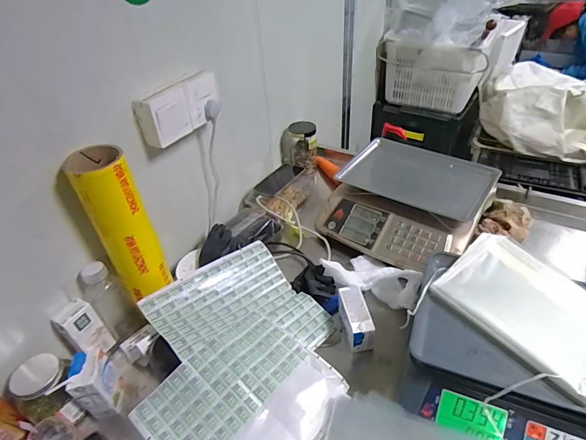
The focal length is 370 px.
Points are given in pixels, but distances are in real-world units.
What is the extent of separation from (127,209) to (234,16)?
494 mm

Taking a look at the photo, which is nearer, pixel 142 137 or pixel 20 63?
pixel 20 63

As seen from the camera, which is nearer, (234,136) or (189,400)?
(189,400)

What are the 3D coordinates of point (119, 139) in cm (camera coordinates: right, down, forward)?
(-32.8, -15.2, 71.8)

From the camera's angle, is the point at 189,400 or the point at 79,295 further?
the point at 79,295

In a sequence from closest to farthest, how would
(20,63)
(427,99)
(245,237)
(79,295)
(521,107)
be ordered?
(20,63) < (79,295) < (245,237) < (521,107) < (427,99)

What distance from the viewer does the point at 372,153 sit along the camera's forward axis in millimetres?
1011

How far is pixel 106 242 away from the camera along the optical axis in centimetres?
63.9

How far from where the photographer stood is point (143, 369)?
68.1 centimetres

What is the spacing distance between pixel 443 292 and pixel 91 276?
1.972ft

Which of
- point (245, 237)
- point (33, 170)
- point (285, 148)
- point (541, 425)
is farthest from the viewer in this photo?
point (285, 148)

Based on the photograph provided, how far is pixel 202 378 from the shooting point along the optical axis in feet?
1.964

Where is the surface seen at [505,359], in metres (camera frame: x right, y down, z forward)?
(0.319, 0.210, 0.552)

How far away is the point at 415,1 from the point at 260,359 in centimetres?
149.1

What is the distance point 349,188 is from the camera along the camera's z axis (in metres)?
0.968

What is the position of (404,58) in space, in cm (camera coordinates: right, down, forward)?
(45.7, -65.9, 155.9)

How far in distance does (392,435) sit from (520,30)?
2.210 meters

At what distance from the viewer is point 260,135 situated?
1.016 metres

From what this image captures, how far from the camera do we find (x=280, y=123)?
1.108 meters

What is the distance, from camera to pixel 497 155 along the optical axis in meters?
1.525

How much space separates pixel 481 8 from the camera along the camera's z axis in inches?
57.95

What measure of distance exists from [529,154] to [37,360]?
5.533 ft

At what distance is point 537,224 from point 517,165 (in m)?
0.638
